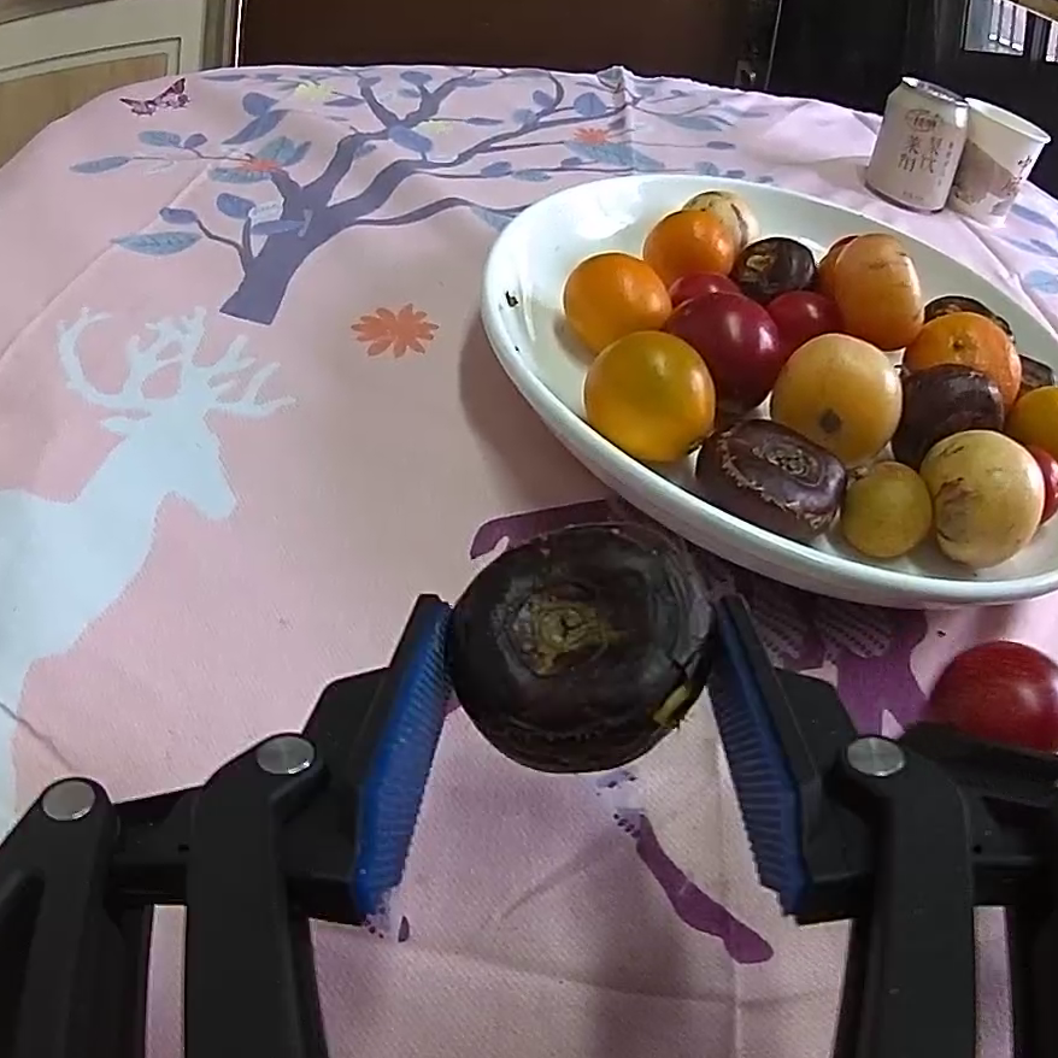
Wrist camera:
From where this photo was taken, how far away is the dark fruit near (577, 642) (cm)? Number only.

10.7

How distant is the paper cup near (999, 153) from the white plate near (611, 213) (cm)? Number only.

34.4

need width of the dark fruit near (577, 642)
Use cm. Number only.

3.9

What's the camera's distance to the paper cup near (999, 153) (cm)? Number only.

45.8

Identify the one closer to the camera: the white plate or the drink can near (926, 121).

white plate

